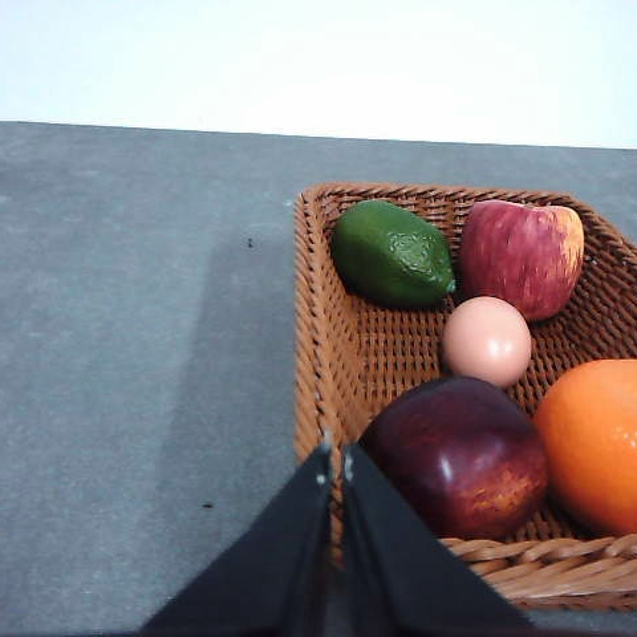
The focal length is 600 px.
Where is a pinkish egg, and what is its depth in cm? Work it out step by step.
Pixel: (485, 340)
Edge pixels: (443, 327), (531, 353)
Apparent size = √((531 - 443)² + (353 - 327)²) = 92 px
Real size ≈ 4.5 cm
Depth = focal length × real size / apparent size = 600 × 4.5 / 92 = 29.3 cm
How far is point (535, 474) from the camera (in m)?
0.20
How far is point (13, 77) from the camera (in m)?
0.64
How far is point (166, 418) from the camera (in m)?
0.30
